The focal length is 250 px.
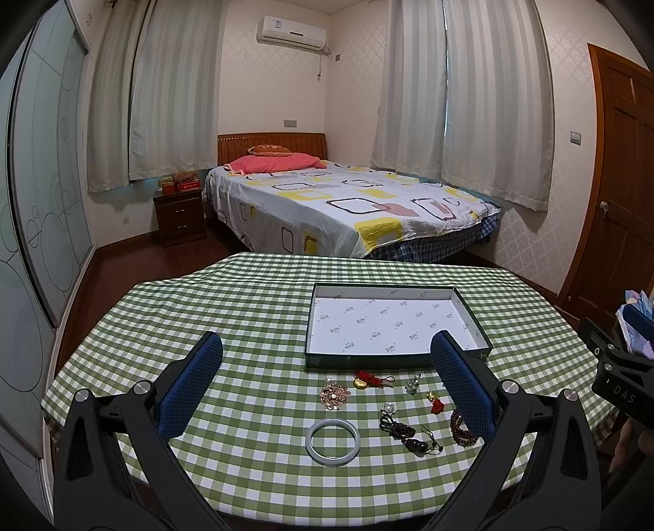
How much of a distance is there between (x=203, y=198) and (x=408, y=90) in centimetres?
223.3

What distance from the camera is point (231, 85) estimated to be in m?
2.051

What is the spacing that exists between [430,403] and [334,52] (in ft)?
11.630

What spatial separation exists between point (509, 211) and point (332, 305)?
1746mm

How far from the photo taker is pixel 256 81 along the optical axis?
86.08 inches

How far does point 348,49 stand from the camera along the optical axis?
7.206 ft

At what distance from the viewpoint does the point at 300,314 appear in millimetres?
512

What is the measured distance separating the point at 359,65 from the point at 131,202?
283.7 cm

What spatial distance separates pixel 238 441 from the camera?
254 millimetres

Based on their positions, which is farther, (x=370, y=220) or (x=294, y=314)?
(x=370, y=220)

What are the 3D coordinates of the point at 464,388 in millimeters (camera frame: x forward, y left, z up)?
(76, -51, -47)

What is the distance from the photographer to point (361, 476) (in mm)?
220

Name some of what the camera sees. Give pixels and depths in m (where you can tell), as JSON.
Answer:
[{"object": "empty shallow box", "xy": [395, 323], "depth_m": 0.490}, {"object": "red tassel charm", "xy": [435, 402], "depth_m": 0.309}, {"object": "bed", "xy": [348, 204], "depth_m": 1.037}, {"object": "pale jade bangle", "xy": [332, 441]}, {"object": "dark cord pendant", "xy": [403, 431]}, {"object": "small silver charm", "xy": [413, 384], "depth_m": 0.341}]

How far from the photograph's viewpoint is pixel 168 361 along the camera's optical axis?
0.356 meters

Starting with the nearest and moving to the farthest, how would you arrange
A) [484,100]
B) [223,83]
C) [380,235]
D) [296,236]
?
[380,235] < [296,236] < [484,100] < [223,83]

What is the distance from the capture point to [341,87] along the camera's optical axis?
98.18 inches

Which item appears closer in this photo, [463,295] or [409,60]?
[463,295]

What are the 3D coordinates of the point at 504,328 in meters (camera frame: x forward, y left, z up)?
(0.459, -0.403, -0.148)
